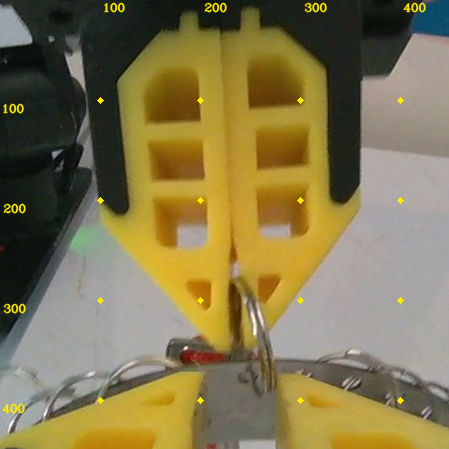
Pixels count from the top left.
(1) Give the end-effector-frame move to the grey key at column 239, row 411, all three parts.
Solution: 0.0 centimetres left, 0.6 centimetres down, 0.2 centimetres forward.
